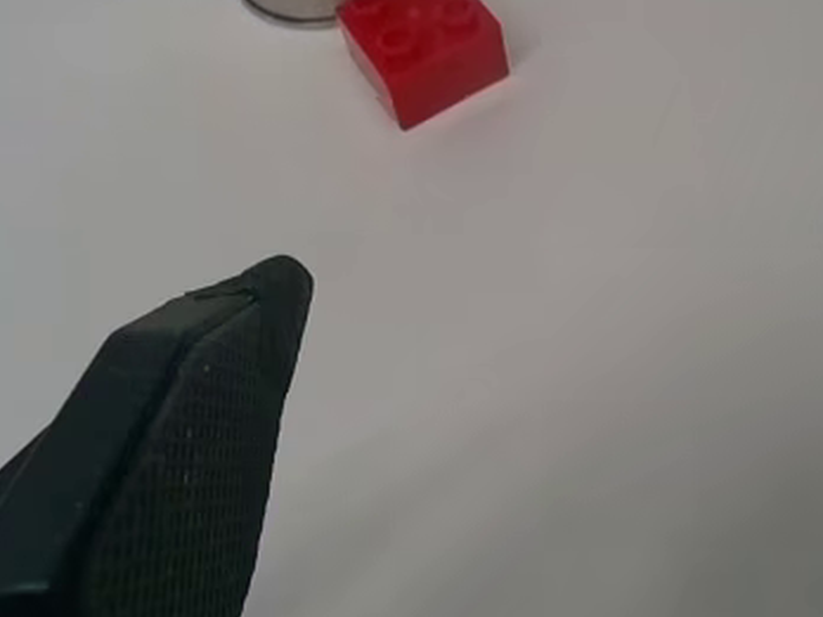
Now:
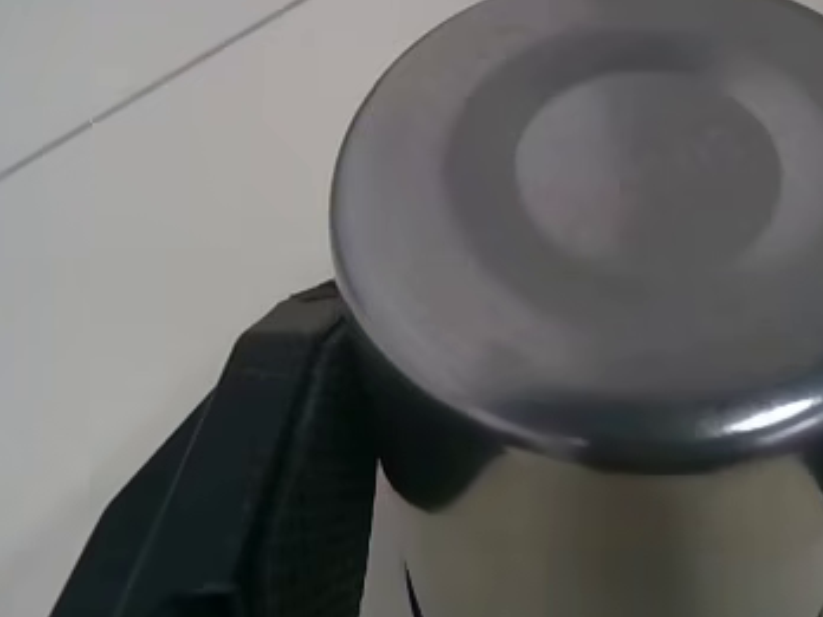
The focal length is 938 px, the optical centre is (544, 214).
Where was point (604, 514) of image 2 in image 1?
on the gripper
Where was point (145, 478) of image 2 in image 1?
on the gripper
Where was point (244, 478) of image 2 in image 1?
on the gripper
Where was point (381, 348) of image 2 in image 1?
on the gripper
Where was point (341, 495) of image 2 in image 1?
on the gripper
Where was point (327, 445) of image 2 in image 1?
on the gripper
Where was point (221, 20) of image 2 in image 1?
out of view
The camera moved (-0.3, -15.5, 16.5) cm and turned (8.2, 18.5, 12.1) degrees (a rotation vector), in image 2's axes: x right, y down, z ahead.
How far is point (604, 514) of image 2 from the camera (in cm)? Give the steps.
In image 1: it moves with the camera, so can't triangulate
Depth ≈ 6.7 cm
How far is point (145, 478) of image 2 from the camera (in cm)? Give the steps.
In image 1: it moves with the camera, so can't triangulate
Depth ≈ 6.5 cm
